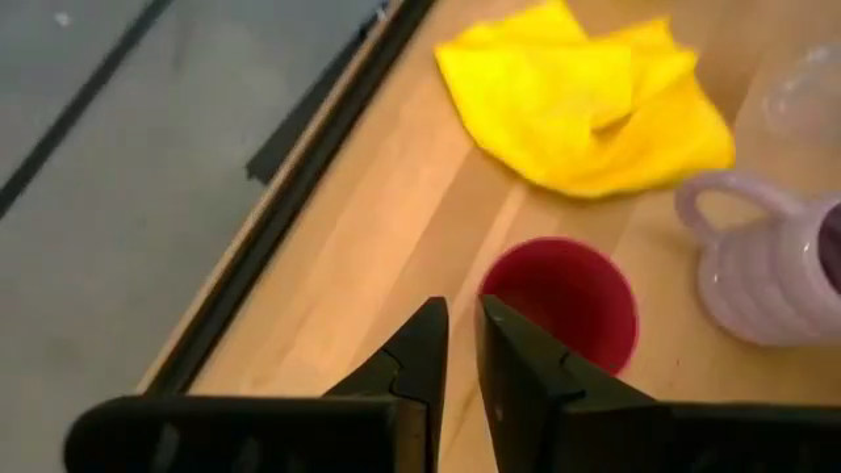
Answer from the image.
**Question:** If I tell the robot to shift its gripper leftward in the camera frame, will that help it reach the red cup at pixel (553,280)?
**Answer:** no

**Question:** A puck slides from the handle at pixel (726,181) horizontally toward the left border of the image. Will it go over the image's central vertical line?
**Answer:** yes

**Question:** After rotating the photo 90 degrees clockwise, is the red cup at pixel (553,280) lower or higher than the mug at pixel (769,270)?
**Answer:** higher

